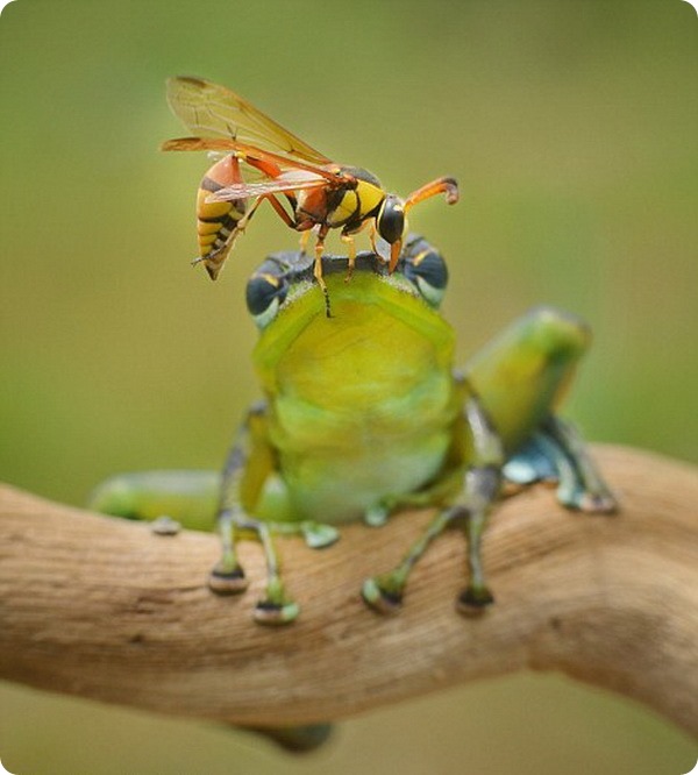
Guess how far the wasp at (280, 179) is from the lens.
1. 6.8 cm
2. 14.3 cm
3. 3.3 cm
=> 2.
